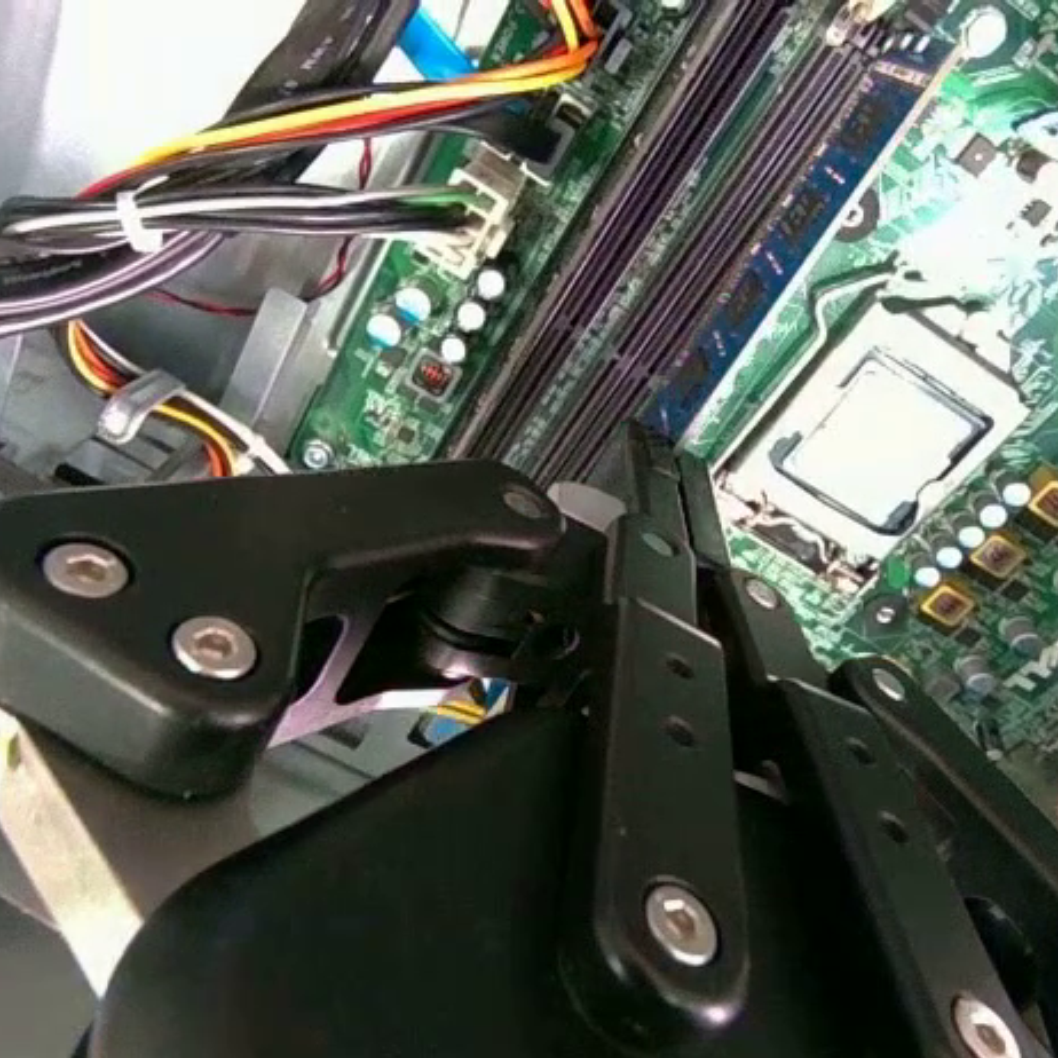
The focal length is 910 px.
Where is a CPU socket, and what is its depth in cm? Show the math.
Pixel: (887, 413)
Opposite edges: (815, 533), (943, 332)
Apparent span = √((943 - 815)² + (533 - 332)²) = 238 px
Real span ≈ 5.6 cm
Distance from the camera = focal length · real span / apparent span = 910 · 5.6 / 238 = 21.4 cm
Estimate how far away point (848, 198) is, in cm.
16.4
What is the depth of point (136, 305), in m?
0.23
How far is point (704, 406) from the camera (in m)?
0.17
